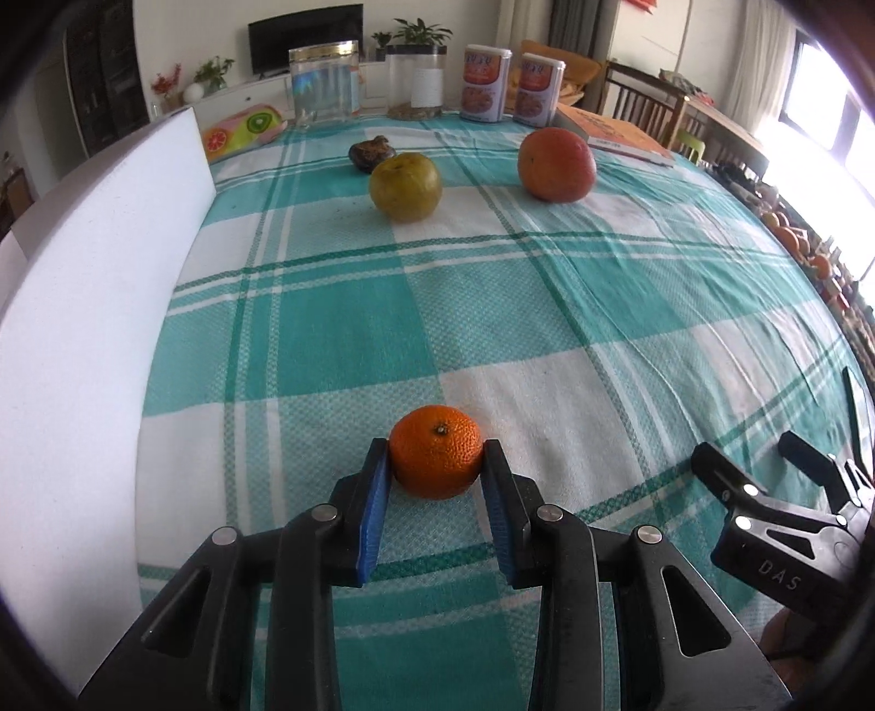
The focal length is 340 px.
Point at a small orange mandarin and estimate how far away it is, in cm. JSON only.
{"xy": [436, 450], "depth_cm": 10.4}
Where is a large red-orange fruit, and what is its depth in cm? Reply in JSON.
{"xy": [557, 163], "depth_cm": 21.6}
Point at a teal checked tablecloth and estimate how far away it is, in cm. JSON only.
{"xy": [547, 327], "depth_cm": 17.3}
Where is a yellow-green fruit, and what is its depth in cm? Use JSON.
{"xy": [406, 185], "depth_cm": 19.0}
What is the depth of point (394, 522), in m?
0.117
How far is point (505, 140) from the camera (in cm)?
34.9
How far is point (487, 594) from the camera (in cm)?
10.1
